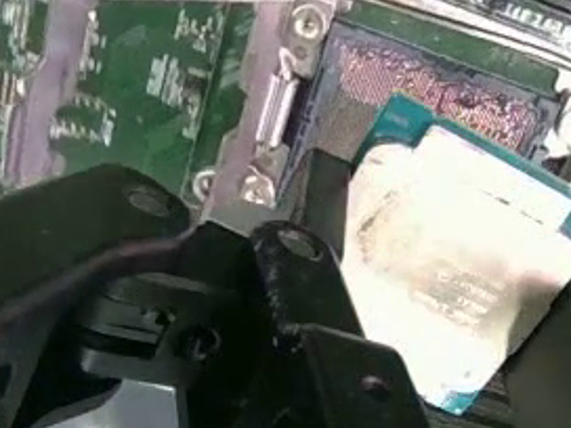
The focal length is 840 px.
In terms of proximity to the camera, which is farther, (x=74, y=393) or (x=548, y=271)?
(x=548, y=271)

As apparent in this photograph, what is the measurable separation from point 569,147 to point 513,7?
0.038m

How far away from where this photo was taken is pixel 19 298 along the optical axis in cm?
8.6

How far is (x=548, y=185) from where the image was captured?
142 mm

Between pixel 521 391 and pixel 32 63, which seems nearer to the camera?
pixel 521 391

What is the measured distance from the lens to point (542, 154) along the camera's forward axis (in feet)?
0.684

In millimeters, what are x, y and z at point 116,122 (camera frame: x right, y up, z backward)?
(-43, 23, -226)

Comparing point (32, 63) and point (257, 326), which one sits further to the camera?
point (32, 63)

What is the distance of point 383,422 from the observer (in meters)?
0.083

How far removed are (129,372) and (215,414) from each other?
0.012 metres

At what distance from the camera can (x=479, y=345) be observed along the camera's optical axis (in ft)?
0.510

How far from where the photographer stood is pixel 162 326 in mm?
113

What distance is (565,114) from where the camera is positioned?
200 mm

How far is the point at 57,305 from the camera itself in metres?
0.093

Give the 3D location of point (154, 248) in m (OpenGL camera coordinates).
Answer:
(-0.016, -0.004, -0.106)

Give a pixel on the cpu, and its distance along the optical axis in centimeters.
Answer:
(464, 267), 14.7 centimeters
